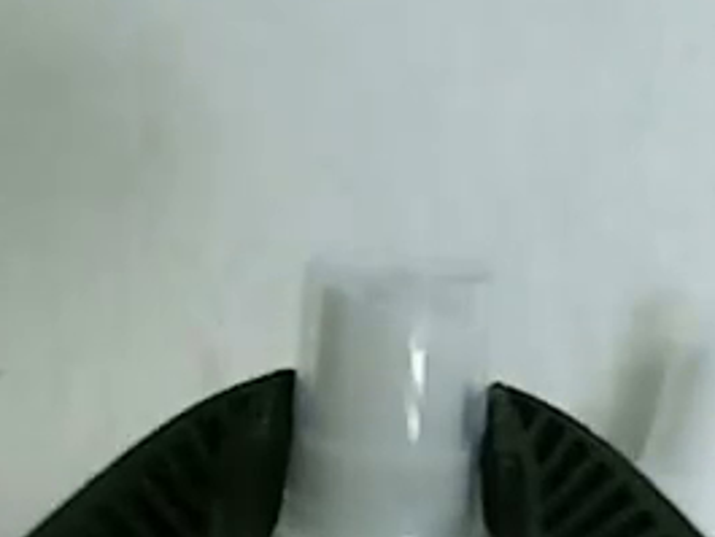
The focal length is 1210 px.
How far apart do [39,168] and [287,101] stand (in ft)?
0.149

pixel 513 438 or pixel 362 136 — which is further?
pixel 362 136

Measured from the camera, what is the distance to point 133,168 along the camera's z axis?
21.9 cm

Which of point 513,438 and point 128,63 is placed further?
point 128,63

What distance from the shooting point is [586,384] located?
21.7 cm

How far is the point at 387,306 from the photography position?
130 millimetres

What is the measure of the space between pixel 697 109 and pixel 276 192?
0.078m

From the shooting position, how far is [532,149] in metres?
0.218

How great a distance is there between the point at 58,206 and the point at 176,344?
0.105 ft

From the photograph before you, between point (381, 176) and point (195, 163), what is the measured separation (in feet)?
0.109

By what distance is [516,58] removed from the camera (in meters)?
0.219

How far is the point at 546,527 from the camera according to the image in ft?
0.377

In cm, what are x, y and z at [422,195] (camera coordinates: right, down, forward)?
(1.2, -1.3, 21.8)

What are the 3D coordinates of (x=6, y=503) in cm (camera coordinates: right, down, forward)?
(-6.2, 4.1, 21.8)

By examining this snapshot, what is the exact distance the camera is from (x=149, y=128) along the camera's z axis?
21.9 centimetres

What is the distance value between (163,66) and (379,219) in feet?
0.155

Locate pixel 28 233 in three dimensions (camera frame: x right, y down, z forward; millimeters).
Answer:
(-58, -6, 219)

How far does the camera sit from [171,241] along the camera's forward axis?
0.219 m

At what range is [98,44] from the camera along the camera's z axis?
219mm

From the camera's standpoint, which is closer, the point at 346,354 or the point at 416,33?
the point at 346,354

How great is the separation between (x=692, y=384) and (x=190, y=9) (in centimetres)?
11.1
